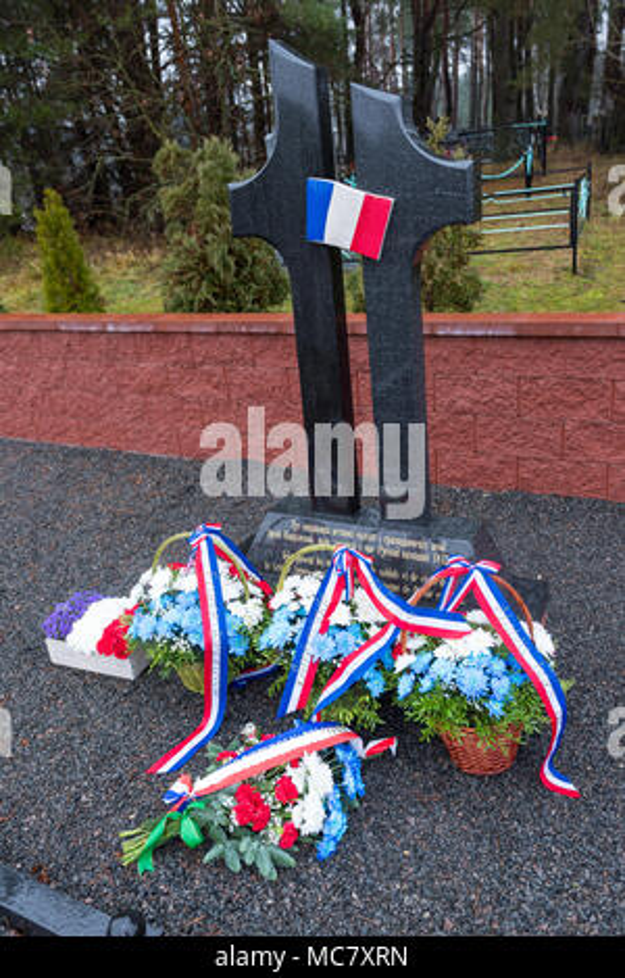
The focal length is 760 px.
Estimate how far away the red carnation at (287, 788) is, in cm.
251.2
